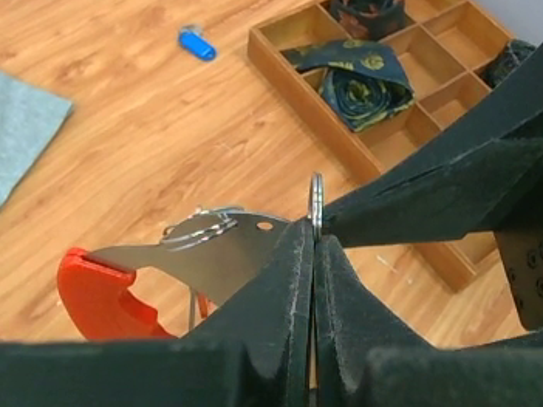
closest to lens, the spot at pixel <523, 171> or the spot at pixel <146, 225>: The spot at pixel <523, 171>
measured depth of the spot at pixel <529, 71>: 158 mm
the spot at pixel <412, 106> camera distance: 611 mm
